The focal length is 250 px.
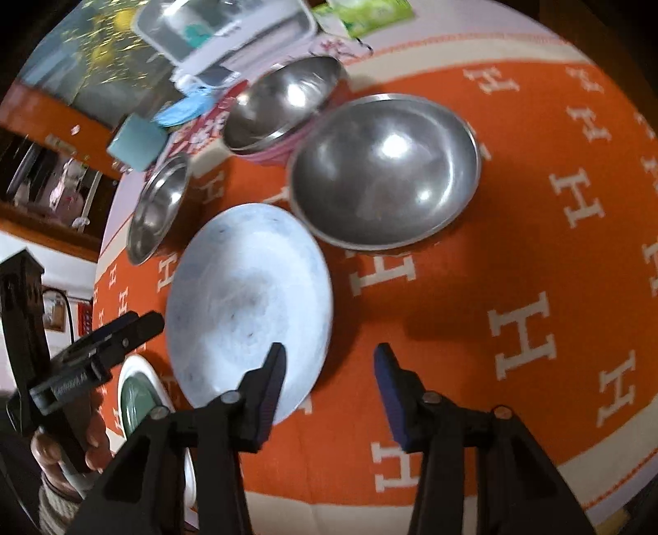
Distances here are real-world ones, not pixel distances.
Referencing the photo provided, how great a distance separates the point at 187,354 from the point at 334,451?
0.524 ft

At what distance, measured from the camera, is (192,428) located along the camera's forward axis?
0.06 m

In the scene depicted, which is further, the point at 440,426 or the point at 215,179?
the point at 215,179

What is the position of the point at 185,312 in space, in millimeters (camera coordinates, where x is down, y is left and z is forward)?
(29, 144, 220)

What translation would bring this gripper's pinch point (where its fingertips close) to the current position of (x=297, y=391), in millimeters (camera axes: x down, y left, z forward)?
(32, 22, 20)

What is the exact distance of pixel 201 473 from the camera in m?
0.04

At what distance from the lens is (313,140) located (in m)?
0.15

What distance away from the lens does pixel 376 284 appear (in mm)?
169

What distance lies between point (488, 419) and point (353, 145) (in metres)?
0.16

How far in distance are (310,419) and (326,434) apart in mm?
17

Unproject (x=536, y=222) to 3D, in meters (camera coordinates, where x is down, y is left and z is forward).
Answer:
(-0.043, -0.144, 0.128)

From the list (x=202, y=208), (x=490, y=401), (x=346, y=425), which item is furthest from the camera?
(x=202, y=208)

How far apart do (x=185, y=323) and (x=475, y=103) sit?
0.35 meters

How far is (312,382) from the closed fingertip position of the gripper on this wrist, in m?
0.03

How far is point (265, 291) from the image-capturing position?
0.20 meters

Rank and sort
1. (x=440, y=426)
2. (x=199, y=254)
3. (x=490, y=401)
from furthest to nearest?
(x=199, y=254), (x=490, y=401), (x=440, y=426)

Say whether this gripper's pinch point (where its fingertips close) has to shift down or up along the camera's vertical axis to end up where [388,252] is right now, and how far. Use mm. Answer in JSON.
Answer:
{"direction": "up", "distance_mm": 51}

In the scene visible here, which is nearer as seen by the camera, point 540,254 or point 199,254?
point 540,254

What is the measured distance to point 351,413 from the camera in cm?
15.7

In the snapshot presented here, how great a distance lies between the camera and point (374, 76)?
212 mm

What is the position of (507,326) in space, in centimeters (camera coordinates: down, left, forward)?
(2.7, -11.1, 12.8)

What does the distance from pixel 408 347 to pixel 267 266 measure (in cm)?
12.4

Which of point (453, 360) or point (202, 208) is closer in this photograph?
point (453, 360)

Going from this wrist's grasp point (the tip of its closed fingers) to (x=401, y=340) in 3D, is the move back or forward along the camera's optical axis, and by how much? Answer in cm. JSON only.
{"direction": "forward", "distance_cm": 2.6}

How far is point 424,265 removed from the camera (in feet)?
0.52

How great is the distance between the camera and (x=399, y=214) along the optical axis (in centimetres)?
13.5
